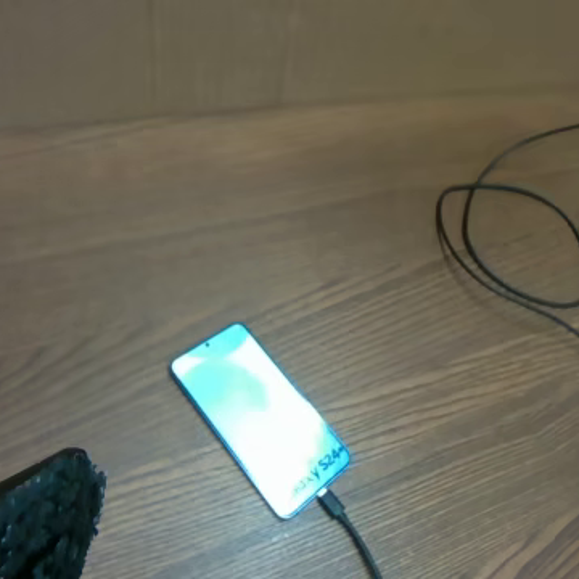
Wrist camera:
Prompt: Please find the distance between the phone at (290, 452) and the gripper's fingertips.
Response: 341 mm

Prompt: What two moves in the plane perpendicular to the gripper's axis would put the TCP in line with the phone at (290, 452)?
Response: 48 mm to the left, 229 mm down

